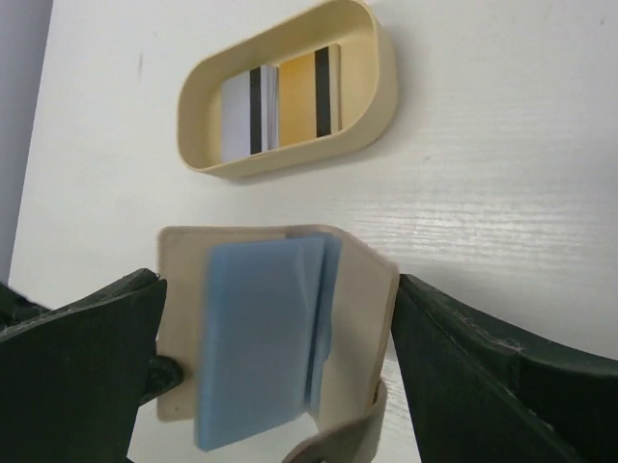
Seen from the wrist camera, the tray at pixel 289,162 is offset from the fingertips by 9 mm to the right.
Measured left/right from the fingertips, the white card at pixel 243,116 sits 30 mm to the left.
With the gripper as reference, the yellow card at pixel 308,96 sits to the right.
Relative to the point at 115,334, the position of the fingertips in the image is higher.
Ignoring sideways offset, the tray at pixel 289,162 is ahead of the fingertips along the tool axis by 164 mm.
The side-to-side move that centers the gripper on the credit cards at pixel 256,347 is 7 mm to the left.
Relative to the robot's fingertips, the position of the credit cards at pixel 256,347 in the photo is lower.
